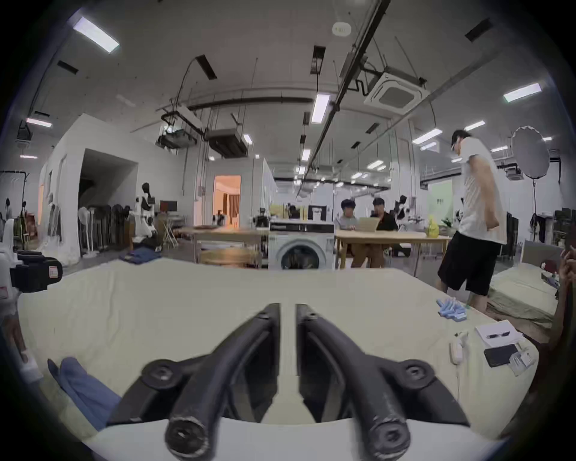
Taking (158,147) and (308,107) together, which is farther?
(308,107)

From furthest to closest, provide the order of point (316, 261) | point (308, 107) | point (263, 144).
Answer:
1. point (263, 144)
2. point (308, 107)
3. point (316, 261)

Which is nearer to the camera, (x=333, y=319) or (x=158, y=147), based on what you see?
(x=333, y=319)

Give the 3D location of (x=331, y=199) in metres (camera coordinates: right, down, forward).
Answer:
(2.242, -1.610, 8.553)

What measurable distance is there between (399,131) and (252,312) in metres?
7.911

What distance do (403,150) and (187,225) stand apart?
28.706 feet

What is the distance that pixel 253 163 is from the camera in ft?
20.289

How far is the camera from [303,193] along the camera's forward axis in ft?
28.507

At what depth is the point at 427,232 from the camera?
1.602 m

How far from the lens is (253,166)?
619.7 centimetres

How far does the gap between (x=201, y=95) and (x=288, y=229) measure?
5665 millimetres

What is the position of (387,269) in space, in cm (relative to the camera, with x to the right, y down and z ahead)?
(69.5, 26.8, 104.2)

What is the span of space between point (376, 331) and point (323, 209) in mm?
7974

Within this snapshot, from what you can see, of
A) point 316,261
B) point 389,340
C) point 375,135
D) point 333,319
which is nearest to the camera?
point 389,340

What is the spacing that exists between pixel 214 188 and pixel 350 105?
6.163 m

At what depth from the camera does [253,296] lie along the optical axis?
65.6cm

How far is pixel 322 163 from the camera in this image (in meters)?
8.647

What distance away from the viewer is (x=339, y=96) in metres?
2.960

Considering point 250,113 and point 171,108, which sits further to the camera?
point 250,113

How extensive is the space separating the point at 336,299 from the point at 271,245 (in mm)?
915

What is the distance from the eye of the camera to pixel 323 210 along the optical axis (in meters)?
8.155

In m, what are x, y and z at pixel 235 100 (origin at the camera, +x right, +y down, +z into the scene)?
(-1.282, -3.176, 3.240)

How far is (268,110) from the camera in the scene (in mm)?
5770
